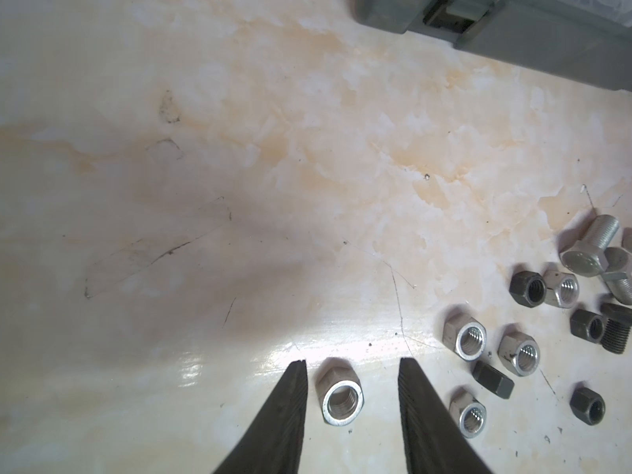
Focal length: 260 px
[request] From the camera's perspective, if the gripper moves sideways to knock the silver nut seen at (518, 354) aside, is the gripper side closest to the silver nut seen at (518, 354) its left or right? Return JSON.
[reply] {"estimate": "right"}
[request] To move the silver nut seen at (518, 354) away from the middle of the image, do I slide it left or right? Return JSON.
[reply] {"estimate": "right"}
